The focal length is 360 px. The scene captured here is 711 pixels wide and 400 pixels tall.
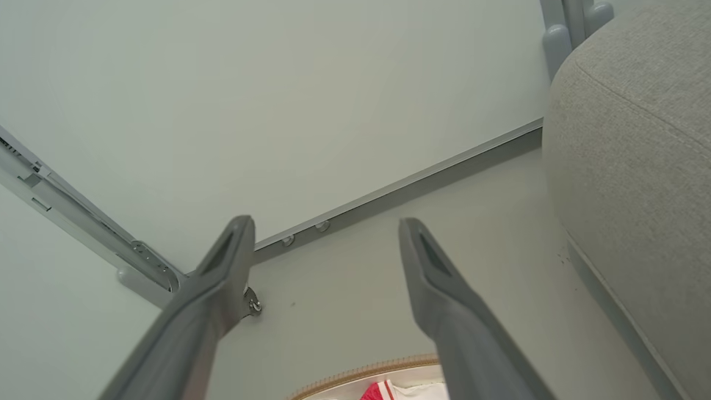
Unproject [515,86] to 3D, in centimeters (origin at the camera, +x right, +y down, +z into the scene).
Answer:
(26.0, -18.6, 61.4)

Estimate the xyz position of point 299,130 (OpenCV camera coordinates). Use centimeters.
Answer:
(-10.0, -12.5, 63.6)

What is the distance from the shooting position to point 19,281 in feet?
1.624

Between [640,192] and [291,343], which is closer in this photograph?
[640,192]

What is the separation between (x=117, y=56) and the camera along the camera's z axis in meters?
0.522

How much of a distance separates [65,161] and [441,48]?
2.331 ft

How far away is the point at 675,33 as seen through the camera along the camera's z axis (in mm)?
274

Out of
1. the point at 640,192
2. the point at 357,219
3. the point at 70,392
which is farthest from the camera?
the point at 357,219

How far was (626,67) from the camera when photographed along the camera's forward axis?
29.2 centimetres

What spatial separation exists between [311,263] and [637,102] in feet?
2.033

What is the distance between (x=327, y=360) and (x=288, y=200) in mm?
312

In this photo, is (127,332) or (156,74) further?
(127,332)

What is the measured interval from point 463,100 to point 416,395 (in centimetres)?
45.5

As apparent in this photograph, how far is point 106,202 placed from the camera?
69.4 cm

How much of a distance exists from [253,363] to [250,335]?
0.067 meters

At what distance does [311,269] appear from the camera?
2.501 ft

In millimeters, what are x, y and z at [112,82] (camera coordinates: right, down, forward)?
(-402, -196, 546)

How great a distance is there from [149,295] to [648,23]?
831mm

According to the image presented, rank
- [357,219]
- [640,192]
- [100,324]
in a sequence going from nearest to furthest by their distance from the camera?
[640,192]
[100,324]
[357,219]

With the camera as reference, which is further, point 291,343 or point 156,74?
point 291,343

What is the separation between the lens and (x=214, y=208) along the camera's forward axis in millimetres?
726

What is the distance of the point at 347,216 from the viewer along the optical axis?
831 millimetres

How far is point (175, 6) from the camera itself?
491mm
